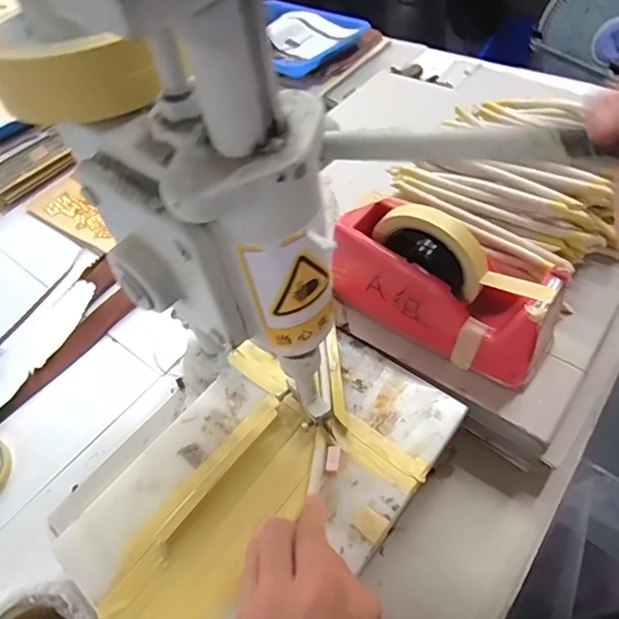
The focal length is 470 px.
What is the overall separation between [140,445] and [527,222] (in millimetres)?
430

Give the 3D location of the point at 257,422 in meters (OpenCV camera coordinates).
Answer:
(-0.045, 0.099, 0.414)

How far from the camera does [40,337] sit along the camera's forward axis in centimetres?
55.7

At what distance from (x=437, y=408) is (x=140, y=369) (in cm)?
32.7

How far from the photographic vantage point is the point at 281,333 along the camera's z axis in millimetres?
276

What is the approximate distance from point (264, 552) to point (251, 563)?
0.010 metres

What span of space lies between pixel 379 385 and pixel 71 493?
0.312 metres

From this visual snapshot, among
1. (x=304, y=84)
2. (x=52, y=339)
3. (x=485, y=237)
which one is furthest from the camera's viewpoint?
(x=304, y=84)

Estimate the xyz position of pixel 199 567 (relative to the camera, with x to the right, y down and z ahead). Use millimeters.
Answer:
(-81, 190, 350)

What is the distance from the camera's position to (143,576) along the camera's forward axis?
1.154 feet

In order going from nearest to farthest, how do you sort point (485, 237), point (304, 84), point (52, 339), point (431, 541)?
point (431, 541)
point (485, 237)
point (52, 339)
point (304, 84)

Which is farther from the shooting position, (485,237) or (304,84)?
(304,84)

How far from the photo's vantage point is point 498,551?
391 mm

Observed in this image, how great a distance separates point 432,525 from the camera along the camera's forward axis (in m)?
0.405

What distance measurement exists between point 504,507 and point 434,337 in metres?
0.157

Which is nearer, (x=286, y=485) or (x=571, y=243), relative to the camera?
(x=286, y=485)

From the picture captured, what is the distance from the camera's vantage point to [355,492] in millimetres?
373

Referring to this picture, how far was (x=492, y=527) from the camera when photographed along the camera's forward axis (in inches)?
15.77

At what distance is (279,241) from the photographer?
21.7 centimetres

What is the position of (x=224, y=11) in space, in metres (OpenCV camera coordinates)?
(-0.028, -0.097, 0.155)

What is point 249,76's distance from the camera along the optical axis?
0.172 meters

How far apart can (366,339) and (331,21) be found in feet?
2.308
